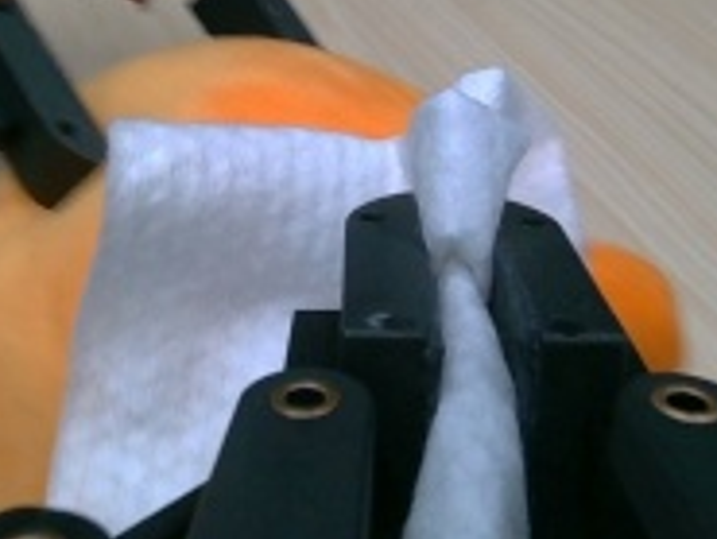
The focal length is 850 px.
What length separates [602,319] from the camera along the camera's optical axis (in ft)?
0.253

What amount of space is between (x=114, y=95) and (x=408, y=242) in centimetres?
10.2

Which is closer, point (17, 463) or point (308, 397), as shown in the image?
point (308, 397)

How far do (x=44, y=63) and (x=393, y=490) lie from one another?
11.4cm

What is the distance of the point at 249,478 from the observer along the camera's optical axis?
0.061 m

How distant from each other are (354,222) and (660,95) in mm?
293

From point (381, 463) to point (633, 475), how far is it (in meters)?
0.023

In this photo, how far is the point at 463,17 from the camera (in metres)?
0.374

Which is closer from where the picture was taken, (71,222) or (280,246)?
(280,246)

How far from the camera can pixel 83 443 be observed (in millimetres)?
108

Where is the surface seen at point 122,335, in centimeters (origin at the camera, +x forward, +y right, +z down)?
(11.1, -3.1, 0.8)

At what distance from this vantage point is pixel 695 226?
29.5 cm

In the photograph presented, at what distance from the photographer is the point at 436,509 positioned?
0.072 metres

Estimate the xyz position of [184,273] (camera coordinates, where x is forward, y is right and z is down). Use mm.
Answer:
(116, -24, 0)

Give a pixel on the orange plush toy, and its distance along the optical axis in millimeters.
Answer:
(5, 319), 132 millimeters

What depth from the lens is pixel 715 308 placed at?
26.9cm

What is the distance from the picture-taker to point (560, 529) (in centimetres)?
7.8

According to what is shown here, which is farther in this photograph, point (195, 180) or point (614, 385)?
point (195, 180)
